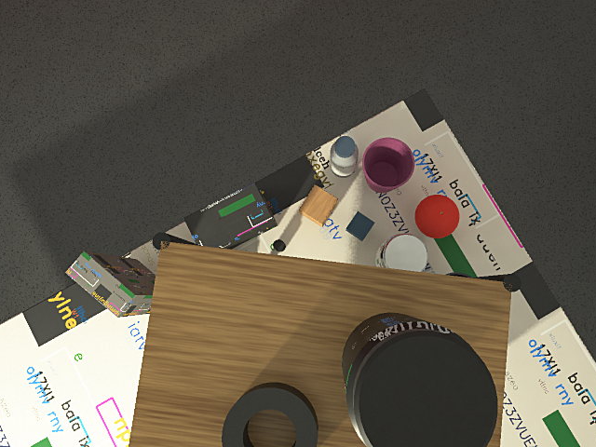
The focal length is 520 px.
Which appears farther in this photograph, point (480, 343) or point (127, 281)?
point (127, 281)

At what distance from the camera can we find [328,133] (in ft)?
5.182

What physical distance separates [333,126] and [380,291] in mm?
1292

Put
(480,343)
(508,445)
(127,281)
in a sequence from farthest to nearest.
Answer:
(508,445)
(127,281)
(480,343)

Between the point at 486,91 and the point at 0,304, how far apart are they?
158.4 cm

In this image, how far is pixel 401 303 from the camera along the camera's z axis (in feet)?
1.098

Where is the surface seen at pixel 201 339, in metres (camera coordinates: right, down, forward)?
(-0.062, 0.075, 0.340)

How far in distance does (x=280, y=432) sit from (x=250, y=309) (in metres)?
0.079

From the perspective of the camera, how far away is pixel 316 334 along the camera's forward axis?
336mm

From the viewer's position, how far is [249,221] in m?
0.794

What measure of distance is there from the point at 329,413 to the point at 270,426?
0.038 metres

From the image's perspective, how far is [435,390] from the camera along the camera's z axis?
0.674 feet

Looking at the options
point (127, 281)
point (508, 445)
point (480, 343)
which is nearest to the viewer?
point (480, 343)

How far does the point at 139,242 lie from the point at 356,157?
0.979m

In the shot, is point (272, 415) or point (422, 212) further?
point (422, 212)

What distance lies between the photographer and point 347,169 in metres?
0.814

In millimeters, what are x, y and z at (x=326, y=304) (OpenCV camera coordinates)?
(19, 52, 338)

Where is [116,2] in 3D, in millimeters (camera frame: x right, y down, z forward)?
(-571, -699, 1678)

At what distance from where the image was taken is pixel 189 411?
13.18 inches

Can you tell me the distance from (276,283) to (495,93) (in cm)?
143.7

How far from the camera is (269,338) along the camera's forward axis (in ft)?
1.107

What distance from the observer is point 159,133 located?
5.292ft
